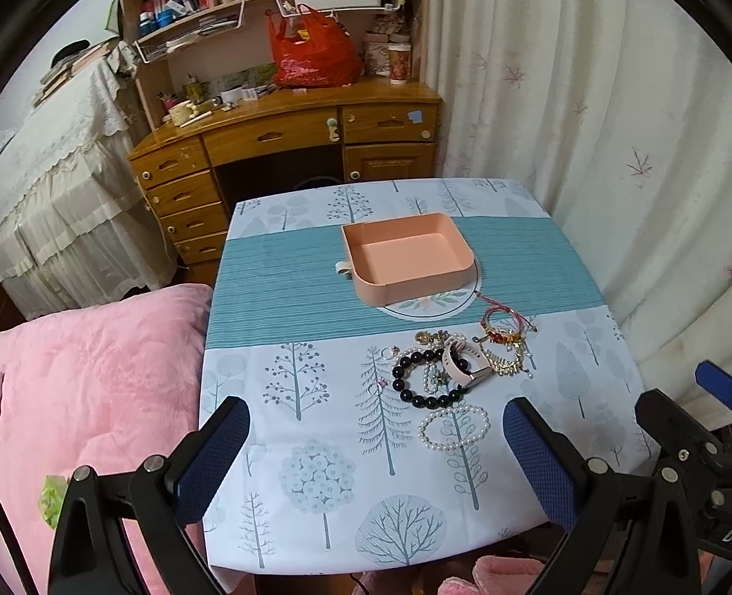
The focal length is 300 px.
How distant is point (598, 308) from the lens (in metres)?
0.413

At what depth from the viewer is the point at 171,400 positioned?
0.500 metres

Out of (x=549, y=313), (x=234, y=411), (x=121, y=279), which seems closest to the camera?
(x=234, y=411)

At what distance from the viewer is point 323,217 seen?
0.555 metres

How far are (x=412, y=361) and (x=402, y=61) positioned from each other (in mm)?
1119

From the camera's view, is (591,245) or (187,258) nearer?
(591,245)

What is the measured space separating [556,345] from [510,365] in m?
0.093

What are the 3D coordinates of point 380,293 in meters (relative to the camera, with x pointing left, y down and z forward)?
(-0.019, -0.006, 0.404)

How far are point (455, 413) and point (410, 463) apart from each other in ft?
0.270

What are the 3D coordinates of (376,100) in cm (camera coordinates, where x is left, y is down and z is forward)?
(-3.2, -66.1, 85.5)

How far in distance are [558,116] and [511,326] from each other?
45.5cm

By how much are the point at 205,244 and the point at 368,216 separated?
101.3 centimetres

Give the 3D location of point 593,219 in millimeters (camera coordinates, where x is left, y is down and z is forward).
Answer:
(-416, -150, 427)

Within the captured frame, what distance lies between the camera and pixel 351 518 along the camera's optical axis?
0.265 m

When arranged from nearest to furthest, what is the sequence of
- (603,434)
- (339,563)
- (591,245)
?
(339,563) < (603,434) < (591,245)

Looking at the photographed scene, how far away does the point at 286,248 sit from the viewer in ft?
1.672

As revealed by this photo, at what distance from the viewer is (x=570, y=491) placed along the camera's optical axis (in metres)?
0.056

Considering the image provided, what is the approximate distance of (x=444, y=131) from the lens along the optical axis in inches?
36.73

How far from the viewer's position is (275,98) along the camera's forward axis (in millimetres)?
917

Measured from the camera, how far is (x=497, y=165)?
71.7 cm

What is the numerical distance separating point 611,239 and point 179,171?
131.8 cm

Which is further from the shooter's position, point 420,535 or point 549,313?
point 549,313

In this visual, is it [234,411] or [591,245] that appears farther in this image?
[591,245]
